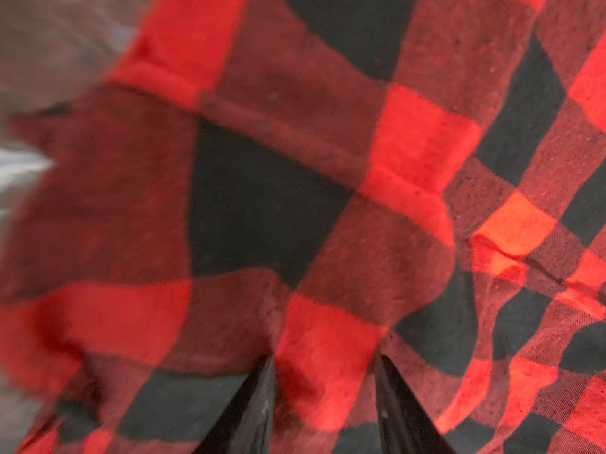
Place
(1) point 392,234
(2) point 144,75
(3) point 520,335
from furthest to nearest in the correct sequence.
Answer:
(3) point 520,335, (1) point 392,234, (2) point 144,75

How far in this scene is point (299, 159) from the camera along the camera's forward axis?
79 millimetres

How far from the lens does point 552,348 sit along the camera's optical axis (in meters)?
0.131

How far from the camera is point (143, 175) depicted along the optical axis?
7.4cm

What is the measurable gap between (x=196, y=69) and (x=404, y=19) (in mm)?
59

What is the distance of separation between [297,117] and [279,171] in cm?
1.6

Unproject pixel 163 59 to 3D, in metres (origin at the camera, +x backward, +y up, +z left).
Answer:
(-0.067, 0.039, 0.034)

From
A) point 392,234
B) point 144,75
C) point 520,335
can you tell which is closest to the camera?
point 144,75

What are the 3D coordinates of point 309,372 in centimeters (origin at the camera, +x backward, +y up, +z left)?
(-9.4, -5.0, -0.3)

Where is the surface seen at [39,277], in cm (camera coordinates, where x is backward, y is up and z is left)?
(-7.5, -1.2, 7.0)

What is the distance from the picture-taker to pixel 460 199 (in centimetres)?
9.2

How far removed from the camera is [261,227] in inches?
3.26

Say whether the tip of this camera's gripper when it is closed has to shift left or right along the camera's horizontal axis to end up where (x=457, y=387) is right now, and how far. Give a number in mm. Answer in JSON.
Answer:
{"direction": "right", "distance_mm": 62}

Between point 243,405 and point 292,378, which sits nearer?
point 243,405

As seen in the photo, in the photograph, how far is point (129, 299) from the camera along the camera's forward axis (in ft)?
0.265

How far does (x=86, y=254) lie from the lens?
3.00 inches

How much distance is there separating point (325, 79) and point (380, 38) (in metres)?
0.019

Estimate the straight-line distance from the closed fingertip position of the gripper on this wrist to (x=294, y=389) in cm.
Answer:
1.3

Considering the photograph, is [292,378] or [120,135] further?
[292,378]

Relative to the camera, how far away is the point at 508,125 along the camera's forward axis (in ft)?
0.283

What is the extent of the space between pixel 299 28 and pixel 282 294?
0.245 ft

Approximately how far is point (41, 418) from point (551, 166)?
0.195 meters

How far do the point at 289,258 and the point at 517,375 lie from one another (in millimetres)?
148

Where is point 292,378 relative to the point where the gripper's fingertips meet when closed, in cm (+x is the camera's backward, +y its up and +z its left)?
(-0.2, -0.2, 1.1)

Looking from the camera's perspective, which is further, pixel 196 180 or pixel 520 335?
pixel 520 335

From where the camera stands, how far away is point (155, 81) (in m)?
0.068

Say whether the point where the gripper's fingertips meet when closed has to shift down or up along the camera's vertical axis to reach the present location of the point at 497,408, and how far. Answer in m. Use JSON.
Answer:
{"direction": "down", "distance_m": 0.041}
